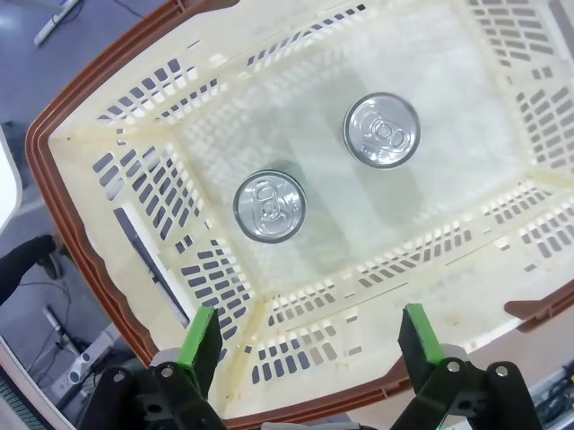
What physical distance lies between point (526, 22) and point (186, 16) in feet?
0.87

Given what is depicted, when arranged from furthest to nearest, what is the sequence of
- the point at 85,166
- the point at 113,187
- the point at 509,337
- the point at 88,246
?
the point at 509,337 > the point at 113,187 > the point at 85,166 > the point at 88,246

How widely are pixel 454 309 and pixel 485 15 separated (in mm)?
279

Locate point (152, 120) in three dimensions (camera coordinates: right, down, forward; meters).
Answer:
(-0.123, -0.093, 0.274)

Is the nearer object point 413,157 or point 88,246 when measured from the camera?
point 88,246

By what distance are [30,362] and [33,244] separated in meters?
1.39

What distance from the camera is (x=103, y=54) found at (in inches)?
5.36

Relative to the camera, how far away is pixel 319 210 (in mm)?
350

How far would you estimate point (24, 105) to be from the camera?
1277 millimetres

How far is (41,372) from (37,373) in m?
0.09

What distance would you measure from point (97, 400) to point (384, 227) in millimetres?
321

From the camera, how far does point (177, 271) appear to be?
25.4cm

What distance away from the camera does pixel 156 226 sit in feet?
0.83

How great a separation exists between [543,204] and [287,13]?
0.925ft

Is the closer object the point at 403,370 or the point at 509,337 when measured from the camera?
the point at 403,370

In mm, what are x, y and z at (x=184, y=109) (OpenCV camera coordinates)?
(-103, -114, 309)

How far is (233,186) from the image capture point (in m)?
0.35

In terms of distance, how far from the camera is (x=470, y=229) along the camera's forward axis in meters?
0.29

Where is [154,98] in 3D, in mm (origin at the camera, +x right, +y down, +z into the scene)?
(-102, -96, 228)

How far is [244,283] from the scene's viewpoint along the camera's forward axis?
1.181 ft

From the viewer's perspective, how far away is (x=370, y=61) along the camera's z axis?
0.987 feet

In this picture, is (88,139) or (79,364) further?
(79,364)

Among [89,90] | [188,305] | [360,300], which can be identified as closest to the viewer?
[89,90]
